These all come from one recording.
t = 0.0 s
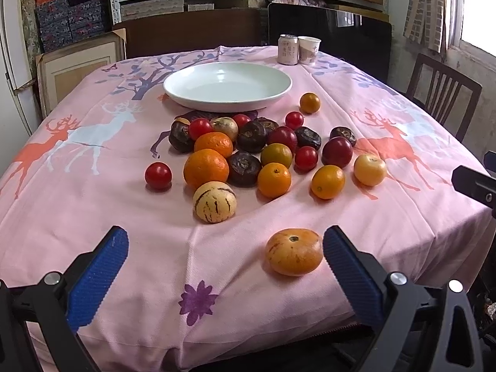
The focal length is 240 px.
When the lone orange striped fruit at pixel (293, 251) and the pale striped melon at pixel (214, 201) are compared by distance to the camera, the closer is the lone orange striped fruit.
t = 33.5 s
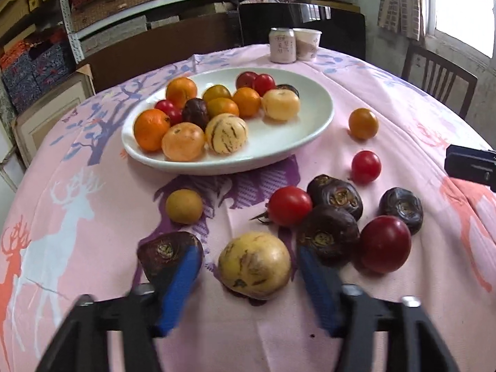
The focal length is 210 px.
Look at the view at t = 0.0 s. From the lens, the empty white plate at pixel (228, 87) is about 491 mm away.
